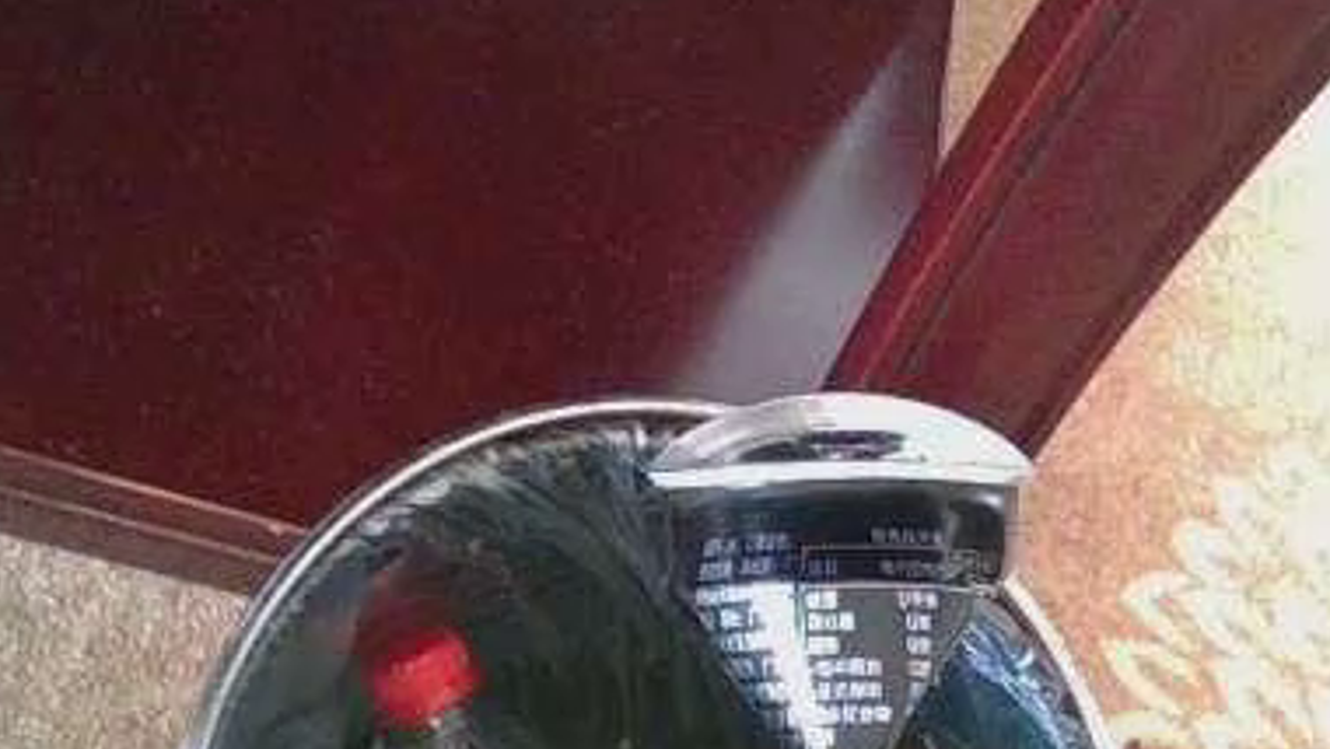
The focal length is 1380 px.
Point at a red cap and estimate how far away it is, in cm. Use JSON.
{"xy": [425, 673], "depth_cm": 34.9}
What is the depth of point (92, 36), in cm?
58.8
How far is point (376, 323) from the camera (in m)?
0.57
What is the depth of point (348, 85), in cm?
62.4
